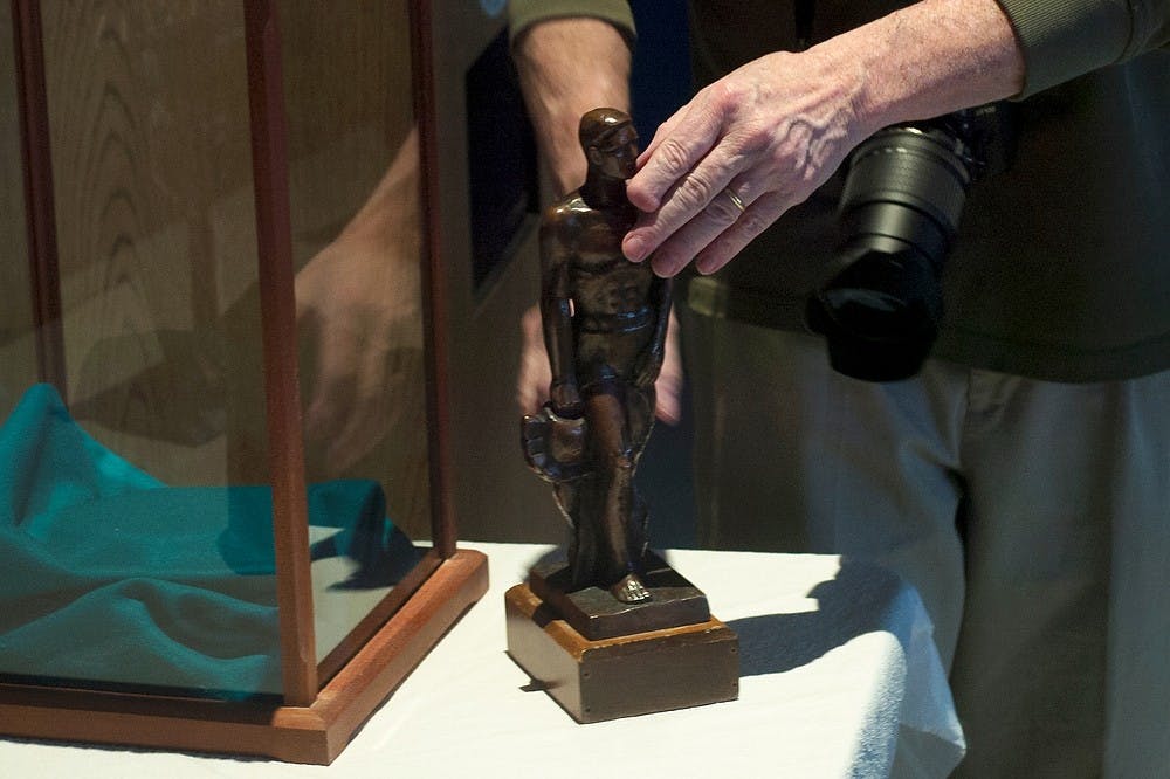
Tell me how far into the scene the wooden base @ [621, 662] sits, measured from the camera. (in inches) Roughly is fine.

60

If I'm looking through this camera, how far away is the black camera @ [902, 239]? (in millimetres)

1538

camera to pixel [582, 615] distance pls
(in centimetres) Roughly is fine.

154

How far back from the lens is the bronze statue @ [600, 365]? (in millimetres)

1560

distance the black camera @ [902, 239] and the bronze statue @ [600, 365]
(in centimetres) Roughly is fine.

22

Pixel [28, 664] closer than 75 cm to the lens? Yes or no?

no

